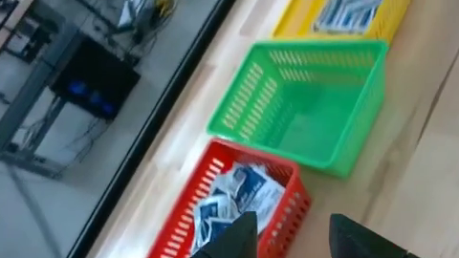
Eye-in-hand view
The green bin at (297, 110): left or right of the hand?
right
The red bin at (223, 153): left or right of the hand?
left
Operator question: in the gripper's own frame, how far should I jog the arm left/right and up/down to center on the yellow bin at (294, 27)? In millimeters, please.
right: 19 mm / up: 89 mm
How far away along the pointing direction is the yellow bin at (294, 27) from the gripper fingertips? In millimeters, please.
about 269 mm
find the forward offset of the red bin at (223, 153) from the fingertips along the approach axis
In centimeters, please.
about 20.3 cm
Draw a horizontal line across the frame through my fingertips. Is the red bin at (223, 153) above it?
yes
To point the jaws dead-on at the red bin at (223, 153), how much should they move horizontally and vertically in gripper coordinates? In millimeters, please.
left: 54 mm / down: 33 mm
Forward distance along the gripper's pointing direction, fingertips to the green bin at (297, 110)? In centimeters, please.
about 24.1 cm
